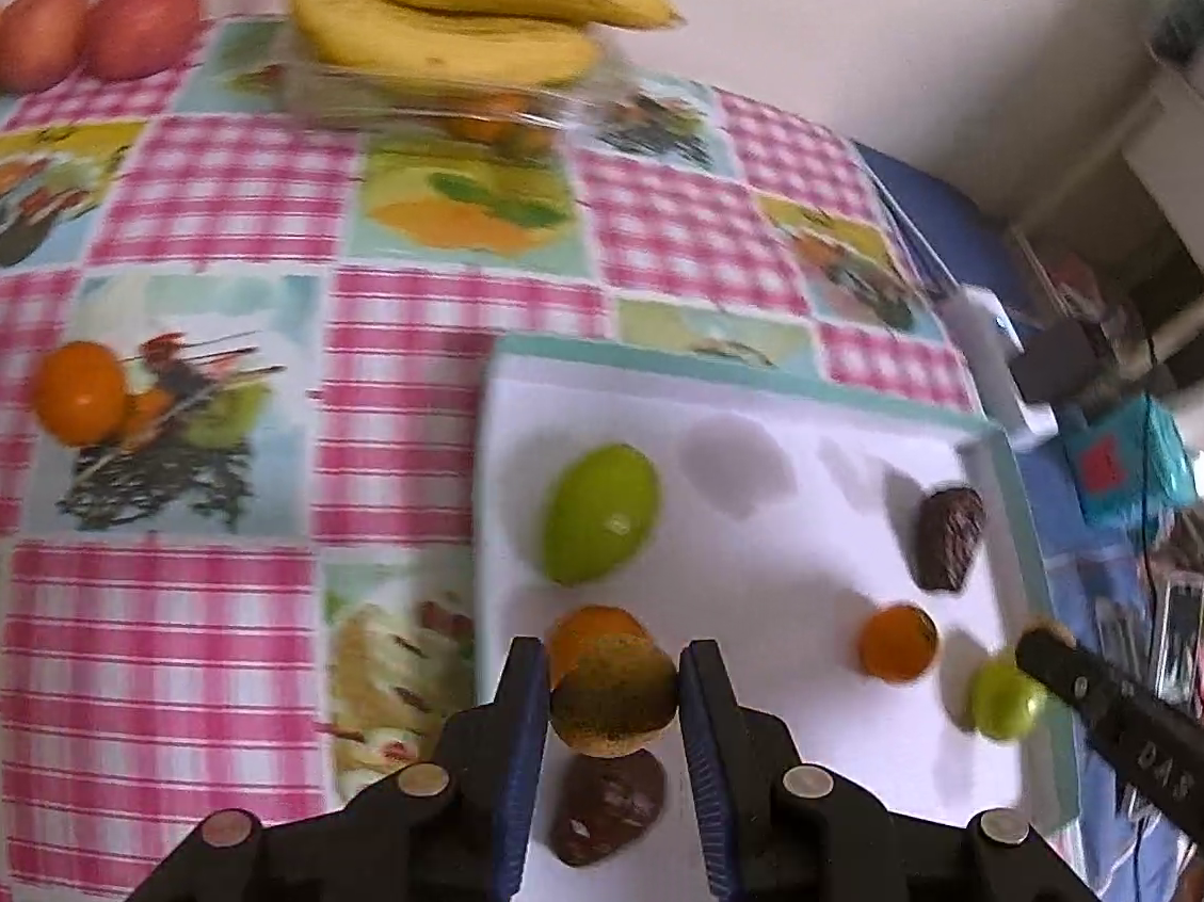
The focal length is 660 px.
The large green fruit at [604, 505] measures 4 cm across.
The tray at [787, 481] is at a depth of 29 cm.
